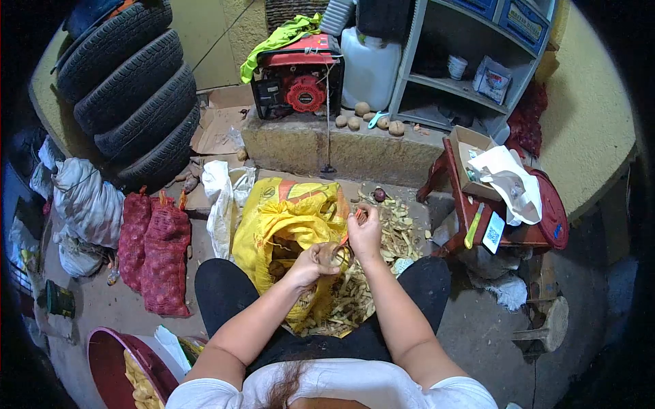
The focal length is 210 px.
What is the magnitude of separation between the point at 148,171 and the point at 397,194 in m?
1.358

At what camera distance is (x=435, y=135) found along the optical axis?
0.835 metres

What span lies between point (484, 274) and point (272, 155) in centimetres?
122.1

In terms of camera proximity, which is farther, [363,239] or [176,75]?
[176,75]

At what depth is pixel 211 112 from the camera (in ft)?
3.804

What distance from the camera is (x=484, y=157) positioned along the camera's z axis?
0.583 m

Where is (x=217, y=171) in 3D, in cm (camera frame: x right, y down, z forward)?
(-41.8, -14.3, 73.1)

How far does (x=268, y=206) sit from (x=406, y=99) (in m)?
0.782

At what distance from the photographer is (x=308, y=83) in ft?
2.339

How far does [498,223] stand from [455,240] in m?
0.175

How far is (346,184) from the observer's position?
3.582 ft

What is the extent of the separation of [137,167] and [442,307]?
1368mm

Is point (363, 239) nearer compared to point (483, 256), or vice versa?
point (363, 239)

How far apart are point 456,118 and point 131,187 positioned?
1.756m

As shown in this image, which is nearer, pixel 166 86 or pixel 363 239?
pixel 363 239

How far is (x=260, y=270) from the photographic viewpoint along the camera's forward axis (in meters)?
0.520

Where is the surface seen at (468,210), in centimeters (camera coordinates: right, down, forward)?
(46.5, 0.7, 56.1)

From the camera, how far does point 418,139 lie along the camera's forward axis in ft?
2.701

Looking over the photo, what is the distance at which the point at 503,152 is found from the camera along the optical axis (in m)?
0.577

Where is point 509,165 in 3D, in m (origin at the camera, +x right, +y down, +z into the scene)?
(0.676, -0.156, 0.529)

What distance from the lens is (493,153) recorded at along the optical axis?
0.588 metres
